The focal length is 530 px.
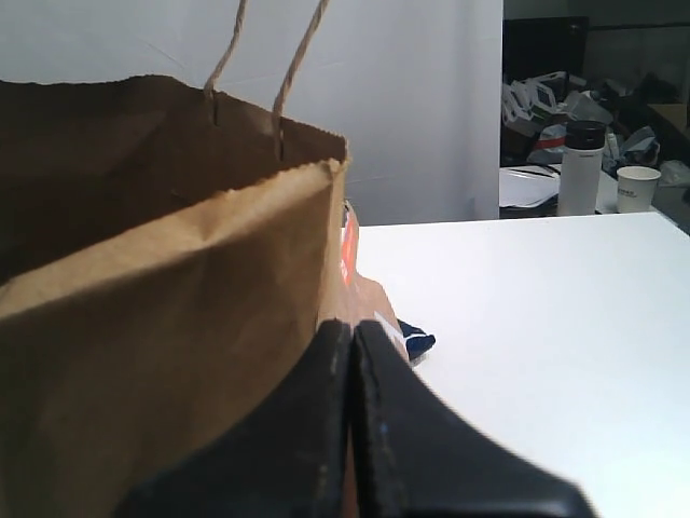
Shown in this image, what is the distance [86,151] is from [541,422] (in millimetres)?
352

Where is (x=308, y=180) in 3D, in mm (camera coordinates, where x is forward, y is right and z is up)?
(131, -9, 14)

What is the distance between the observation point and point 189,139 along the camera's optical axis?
0.264 meters

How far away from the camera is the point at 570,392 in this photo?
420 millimetres

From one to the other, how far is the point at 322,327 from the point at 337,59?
77.5 cm

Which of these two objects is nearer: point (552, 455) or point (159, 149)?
point (159, 149)

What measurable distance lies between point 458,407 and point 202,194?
0.261m

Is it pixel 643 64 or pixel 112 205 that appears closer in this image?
pixel 112 205

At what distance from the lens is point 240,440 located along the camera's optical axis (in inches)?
2.68

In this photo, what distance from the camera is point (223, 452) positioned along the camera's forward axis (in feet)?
0.212

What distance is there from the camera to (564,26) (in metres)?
3.001

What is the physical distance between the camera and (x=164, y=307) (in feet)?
0.378

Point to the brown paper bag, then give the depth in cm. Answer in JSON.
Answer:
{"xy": [163, 302], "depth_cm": 11.5}

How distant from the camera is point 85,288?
10.3 cm

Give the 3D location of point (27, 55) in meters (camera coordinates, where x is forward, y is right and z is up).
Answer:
(0.813, -0.479, 0.275)

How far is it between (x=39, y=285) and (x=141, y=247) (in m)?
0.020

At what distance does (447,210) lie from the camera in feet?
2.874

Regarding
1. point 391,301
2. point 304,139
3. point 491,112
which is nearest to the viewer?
point 304,139
